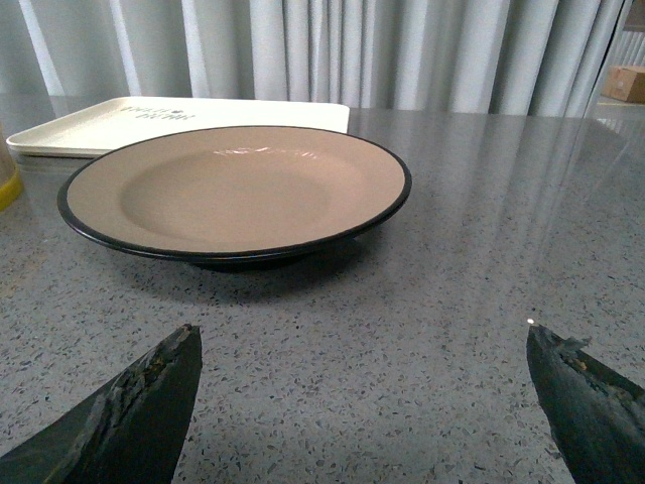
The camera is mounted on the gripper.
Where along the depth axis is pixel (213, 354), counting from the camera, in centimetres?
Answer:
Around 19.1 cm.
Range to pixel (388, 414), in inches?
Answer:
Around 6.5 in.
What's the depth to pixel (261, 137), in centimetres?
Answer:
Around 34.9 cm.
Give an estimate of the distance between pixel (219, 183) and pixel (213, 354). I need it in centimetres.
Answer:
Around 16.8 cm.
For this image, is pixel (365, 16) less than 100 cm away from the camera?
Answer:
Yes.
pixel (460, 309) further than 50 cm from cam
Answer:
No.
